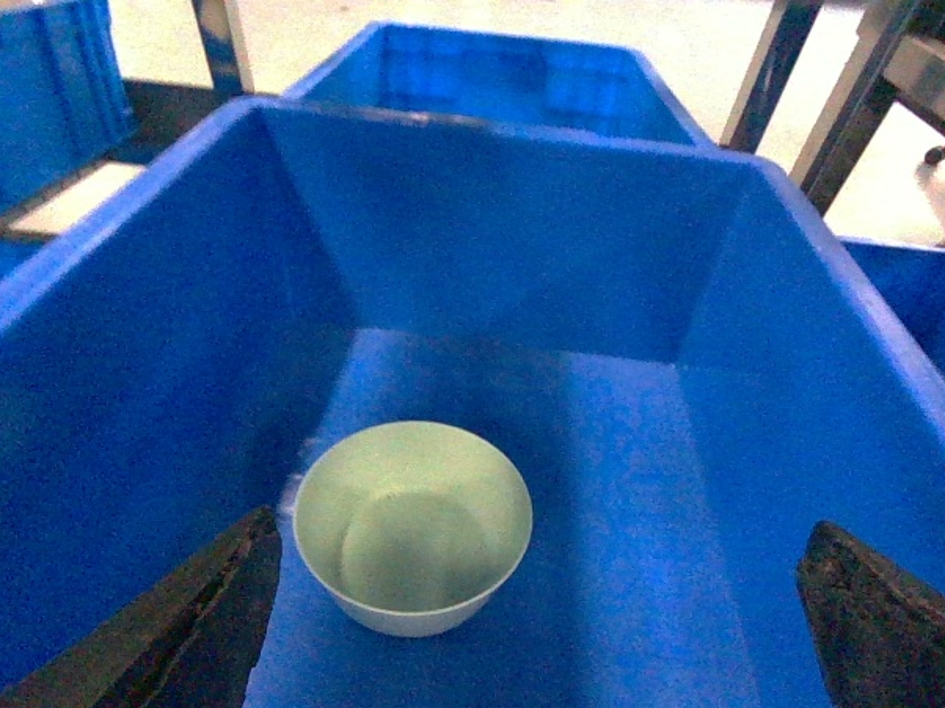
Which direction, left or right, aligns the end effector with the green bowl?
left
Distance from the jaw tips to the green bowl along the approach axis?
20.5 centimeters
